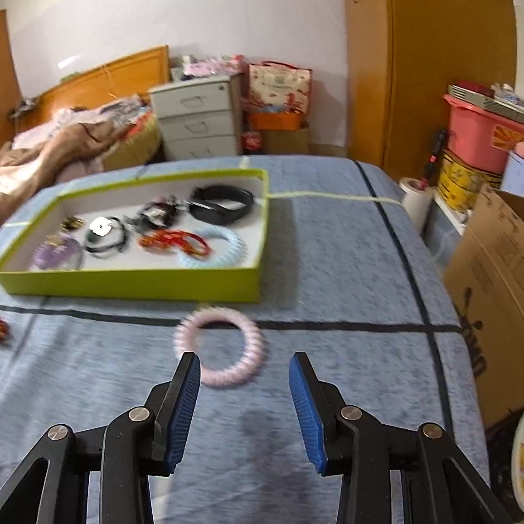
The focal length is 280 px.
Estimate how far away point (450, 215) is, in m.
0.702
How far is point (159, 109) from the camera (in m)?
1.094
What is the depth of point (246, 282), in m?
0.175
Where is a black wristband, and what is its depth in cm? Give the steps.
Pixel: (202, 208)
Endpoints: (189, 205), (253, 205)
Size in pixels = 253 − 189 = 64 px
True size ≈ 6.1 cm
Distance from the camera = focal length × true size / size in pixels = 280 × 6.1 / 64 = 26.7 cm
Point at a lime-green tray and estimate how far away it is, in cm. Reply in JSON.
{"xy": [139, 274], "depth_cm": 17.7}
